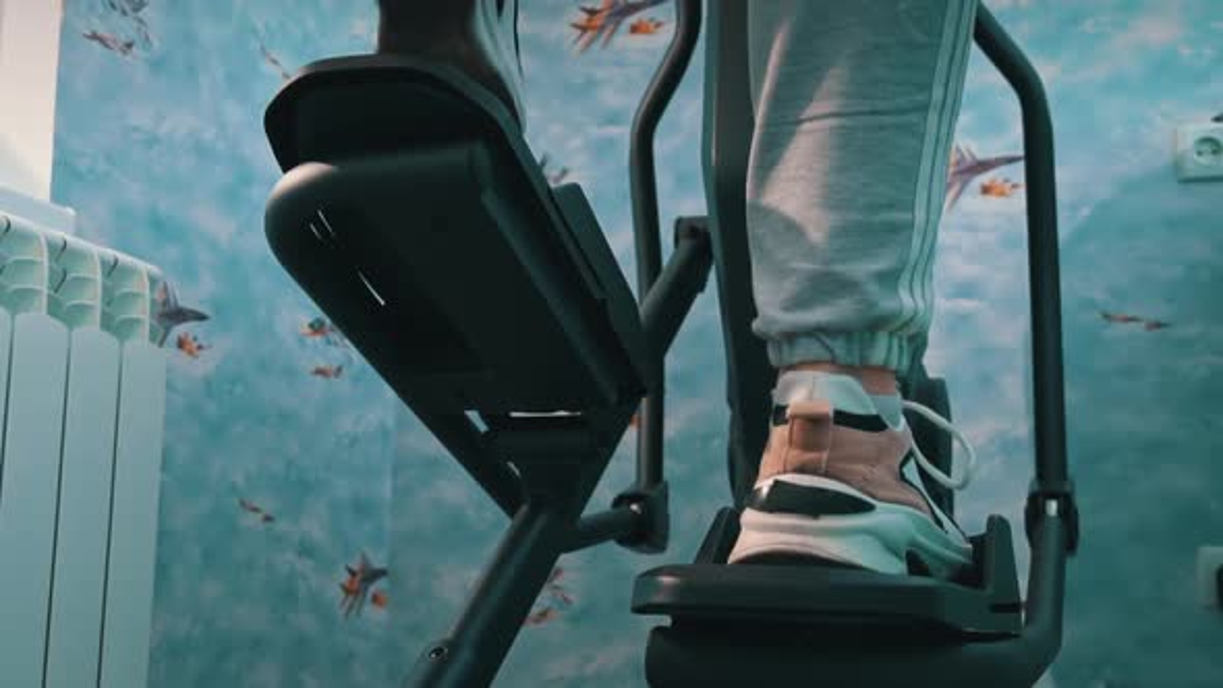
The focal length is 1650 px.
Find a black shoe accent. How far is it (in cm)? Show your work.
Position in the image: (805, 500)
Opposite edges: (749, 496), (873, 506)
Apparent size = √((873 - 749)² + (506 - 496)²) = 124 px
Physical size ≈ 7.5 cm
Depth = focal length × physical size / apparent size = 1650 × 7.5 / 124 = 99.8 cm
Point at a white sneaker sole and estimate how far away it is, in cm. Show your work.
Position in the image: (852, 535)
Opposite edges: (741, 523), (971, 548)
Apparent size = √((971 - 741)² + (548 - 523)²) = 231 px
Physical size ≈ 14.0 cm
Depth = focal length × physical size / apparent size = 1650 × 14.0 / 231 = 100.0 cm
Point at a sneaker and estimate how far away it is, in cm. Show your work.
Position in the image: (848, 485)
Opposite edges: (770, 438), (971, 560)
Apparent size = √((971 - 770)² + (560 - 438)²) = 235 px
Physical size ≈ 14.5 cm
Depth = focal length × physical size / apparent size = 1650 × 14.5 / 235 = 101.8 cm
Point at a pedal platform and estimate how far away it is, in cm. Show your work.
Position in the image: (836, 591)
Opposite edges: (637, 587), (1018, 595)
Apparent size = √((1018 - 637)² + (595 - 587)²) = 381 px
Physical size ≈ 22.2 cm
Depth = focal length × physical size / apparent size = 1650 × 22.2 / 381 = 96.1 cm
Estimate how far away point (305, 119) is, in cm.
110.1
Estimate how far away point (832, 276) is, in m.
1.043
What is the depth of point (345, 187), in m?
1.097
